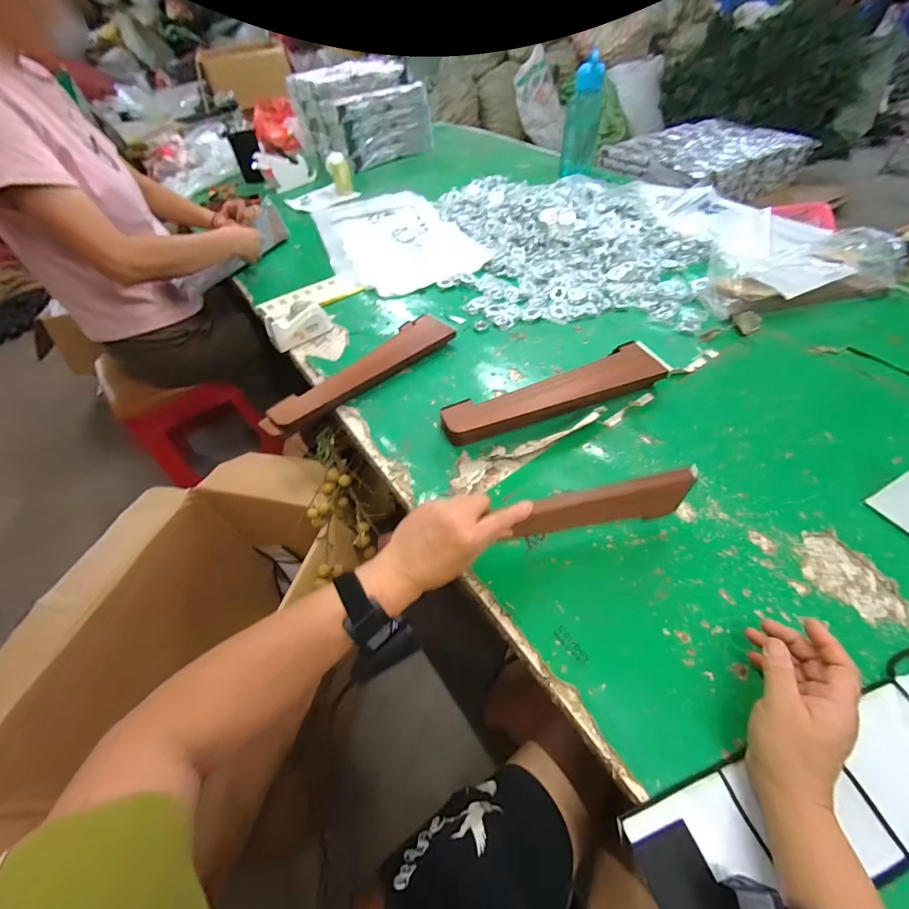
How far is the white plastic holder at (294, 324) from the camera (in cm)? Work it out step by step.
Opposite edges: (269, 339), (324, 310)
Physical span: about 12.1 cm
Span in the image = sqrt((324 - 269)^2 + (339 - 310)^2) = 62 px
Focal length: about 390 px
Distance = focal length * physical span / span in the image = 390 * 12.1 / 62 = 76.1 cm
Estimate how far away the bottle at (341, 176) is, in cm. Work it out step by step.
Opposite edges: (331, 151), (350, 195)
Physical span: about 15.1 cm
Span in the image = sqrt((350 - 331)^2 + (195 - 151)^2) = 48 px
Distance = focal length * physical span / span in the image = 390 * 15.1 / 48 = 122.7 cm
